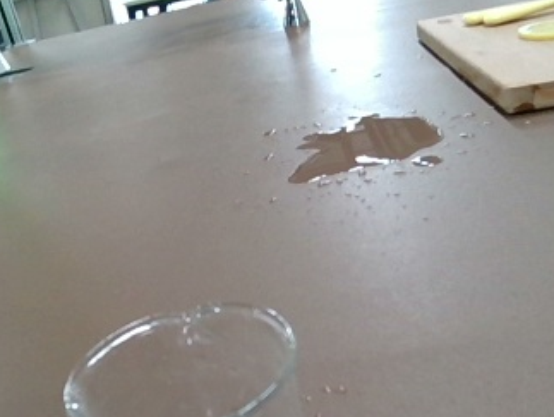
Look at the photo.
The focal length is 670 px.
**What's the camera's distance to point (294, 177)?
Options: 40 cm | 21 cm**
40 cm

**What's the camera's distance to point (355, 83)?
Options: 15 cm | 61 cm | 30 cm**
61 cm

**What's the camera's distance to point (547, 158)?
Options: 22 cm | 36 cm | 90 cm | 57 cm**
36 cm

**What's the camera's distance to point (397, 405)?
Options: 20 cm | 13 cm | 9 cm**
20 cm

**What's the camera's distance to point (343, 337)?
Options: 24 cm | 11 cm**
24 cm

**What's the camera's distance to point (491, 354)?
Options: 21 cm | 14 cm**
21 cm

